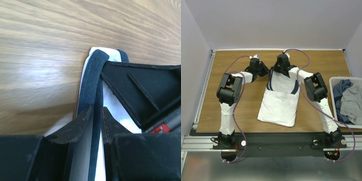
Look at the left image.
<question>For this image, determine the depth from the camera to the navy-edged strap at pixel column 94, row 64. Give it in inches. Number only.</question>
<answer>6.2</answer>
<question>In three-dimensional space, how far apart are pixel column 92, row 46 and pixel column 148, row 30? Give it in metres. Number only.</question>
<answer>0.125</answer>
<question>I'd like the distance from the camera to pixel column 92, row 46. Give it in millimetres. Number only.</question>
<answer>165</answer>
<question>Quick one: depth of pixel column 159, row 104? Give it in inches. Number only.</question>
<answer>5.1</answer>
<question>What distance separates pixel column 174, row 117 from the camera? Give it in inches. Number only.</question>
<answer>4.5</answer>
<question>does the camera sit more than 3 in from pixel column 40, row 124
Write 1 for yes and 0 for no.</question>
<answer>1</answer>
